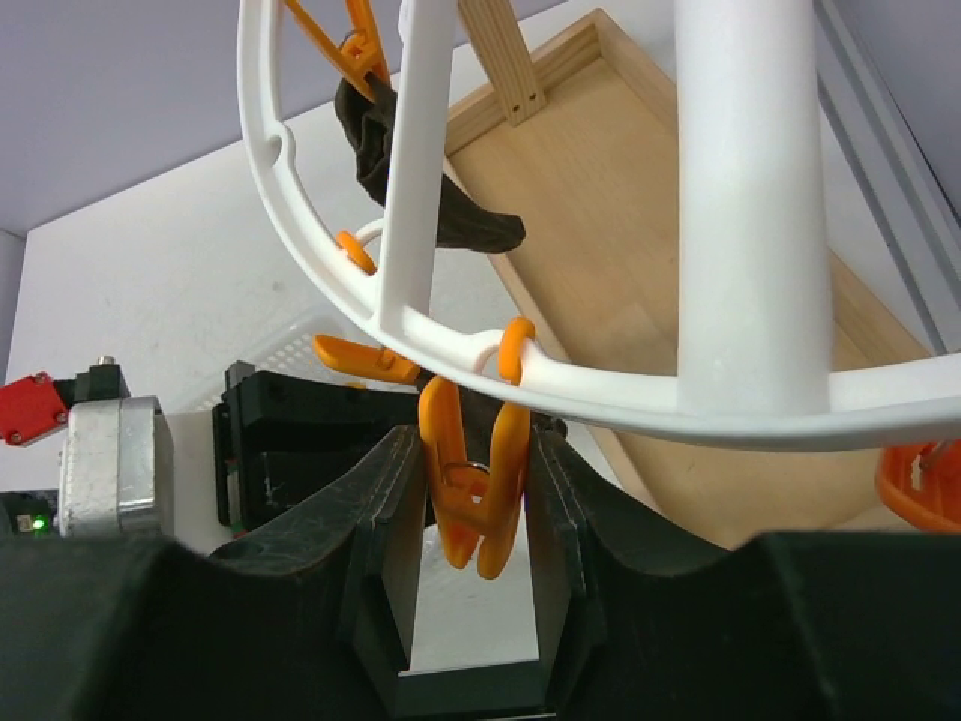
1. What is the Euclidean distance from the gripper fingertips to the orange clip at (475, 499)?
1.8 centimetres.
